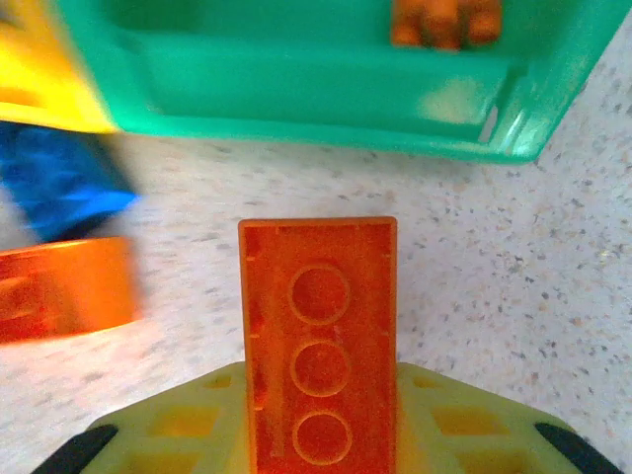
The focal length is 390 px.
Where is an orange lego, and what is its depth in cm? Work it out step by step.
Position in the image: (319, 276)
Opposite edges: (246, 348), (394, 345)
Size in the image = √((394 − 246)² + (348 − 345)²) = 148 px
Actual size ≈ 3.1 cm
Distance from the camera = focal length × actual size ÷ size in the image = 390 × 3.1 ÷ 148 = 8.2 cm
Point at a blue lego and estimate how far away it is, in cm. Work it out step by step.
Position in the image: (60, 177)
Opposite edges: (13, 198), (97, 141)
Size in the image = √((97 − 13)² + (198 − 141)²) = 102 px
Actual size ≈ 3.2 cm
Distance from the camera = focal length × actual size ÷ size in the image = 390 × 3.2 ÷ 102 = 12.2 cm
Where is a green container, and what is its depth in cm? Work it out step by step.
Position in the image: (267, 69)
Opposite edges: (97, 81), (584, 81)
Size in the image = 584 − 97 = 487 px
Actual size ≈ 11.6 cm
Distance from the camera = focal length × actual size ÷ size in the image = 390 × 11.6 ÷ 487 = 9.3 cm
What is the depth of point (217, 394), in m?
0.07
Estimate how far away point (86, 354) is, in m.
0.15
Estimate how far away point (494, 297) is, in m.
0.14
